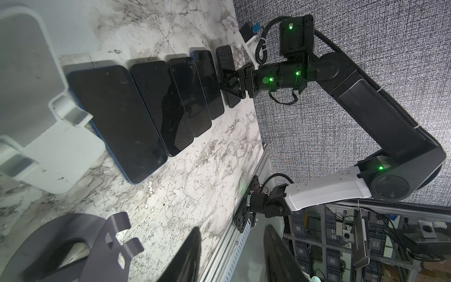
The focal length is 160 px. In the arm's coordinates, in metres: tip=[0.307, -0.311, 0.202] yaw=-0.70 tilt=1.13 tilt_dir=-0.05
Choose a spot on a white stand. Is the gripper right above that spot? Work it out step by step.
White stand: pixel (48, 146)
Spot straight below the gripper: (91, 200)
Offset right in the picture ≈ -0.041 m
Offset up in the picture ≈ 0.057 m
Picture right, in the arm's axes = (cos(yaw), sin(yaw)) = (cos(-0.70), sin(-0.70)) = (0.765, -0.644)
Picture up, in the arm's axes = (-sin(yaw), cos(yaw)) = (0.644, 0.765)
Move = offset right × picture right + offset up × picture up = -0.041 × (0.765, -0.644) + 0.057 × (0.644, 0.765) = (0.005, 0.070) m
New position = tip + move = (0.307, -0.311) + (0.005, 0.070) = (0.312, -0.241) m
Distance to move = √(0.005² + 0.070²) = 0.070 m
Lined up (within 0.02 m)? 0.070 ≥ 0.02, so no
